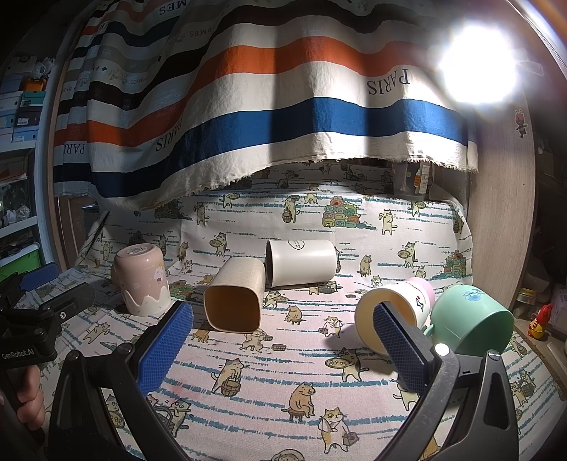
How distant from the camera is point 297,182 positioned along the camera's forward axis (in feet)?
1.673

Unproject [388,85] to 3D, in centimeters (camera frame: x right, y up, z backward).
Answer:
(21.1, 31.1, -32.0)

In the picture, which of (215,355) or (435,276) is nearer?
(215,355)

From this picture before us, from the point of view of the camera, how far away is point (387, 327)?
0.089 meters

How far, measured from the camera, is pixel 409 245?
0.389 meters

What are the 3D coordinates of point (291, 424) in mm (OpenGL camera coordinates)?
(7, -152, -131)

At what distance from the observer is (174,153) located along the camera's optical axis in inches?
13.34

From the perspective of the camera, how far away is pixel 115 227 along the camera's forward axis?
47.0 centimetres

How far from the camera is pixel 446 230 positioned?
0.382 meters

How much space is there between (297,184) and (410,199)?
0.261 m

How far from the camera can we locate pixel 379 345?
0.667 ft

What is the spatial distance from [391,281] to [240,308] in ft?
0.995

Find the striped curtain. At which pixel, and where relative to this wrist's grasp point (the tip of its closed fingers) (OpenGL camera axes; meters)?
[284, 106], offset (0.000, 0.278, -0.215)

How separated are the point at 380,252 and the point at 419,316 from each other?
241mm

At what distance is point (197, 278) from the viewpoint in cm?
39.8

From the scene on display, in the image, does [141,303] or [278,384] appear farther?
[141,303]

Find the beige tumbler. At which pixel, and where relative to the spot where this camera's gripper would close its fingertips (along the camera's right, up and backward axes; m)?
[236,296], offset (-0.056, -0.029, -0.113)

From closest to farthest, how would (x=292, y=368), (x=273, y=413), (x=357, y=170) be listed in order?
(x=273, y=413), (x=292, y=368), (x=357, y=170)

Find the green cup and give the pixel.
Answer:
(471,323)

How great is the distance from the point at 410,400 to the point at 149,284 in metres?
0.345
